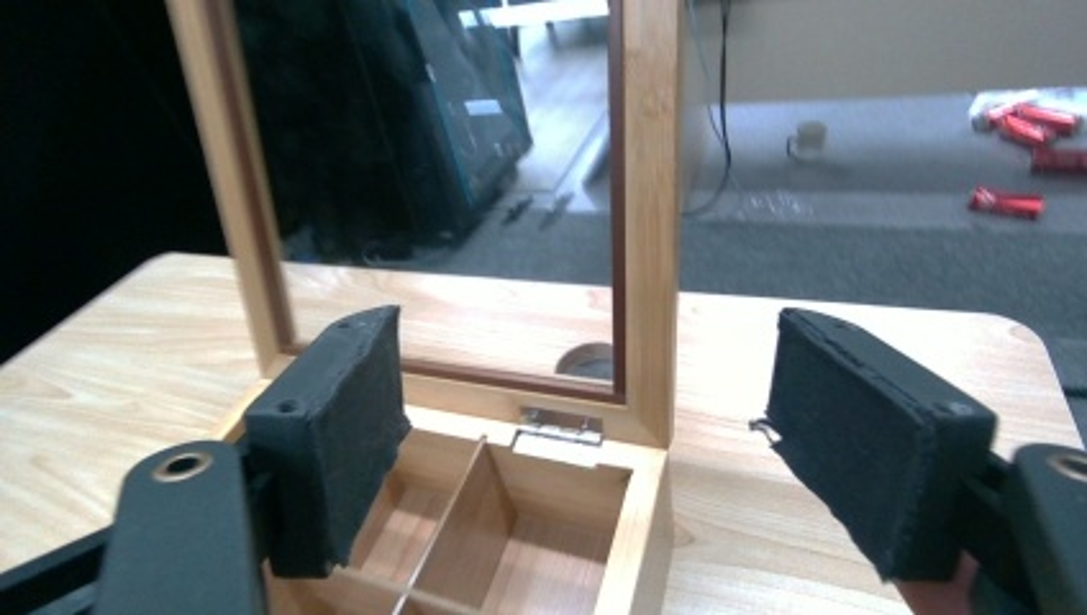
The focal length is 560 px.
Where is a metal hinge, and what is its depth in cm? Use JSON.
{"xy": [560, 436], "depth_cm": 24.3}
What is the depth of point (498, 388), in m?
0.25
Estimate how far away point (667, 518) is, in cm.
24.6
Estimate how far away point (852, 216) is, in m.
1.51
